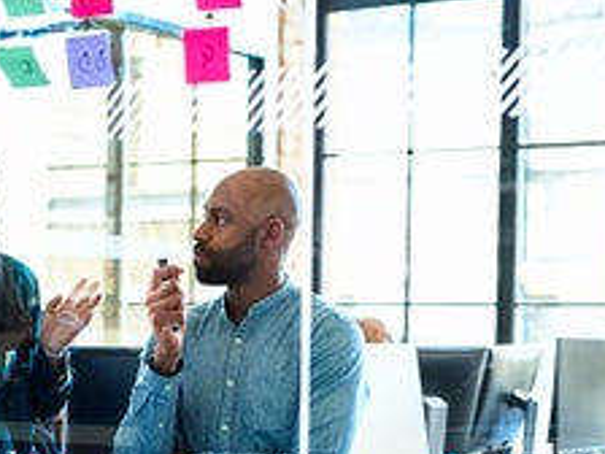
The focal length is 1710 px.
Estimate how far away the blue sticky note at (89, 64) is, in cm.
341.2
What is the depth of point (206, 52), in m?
3.211
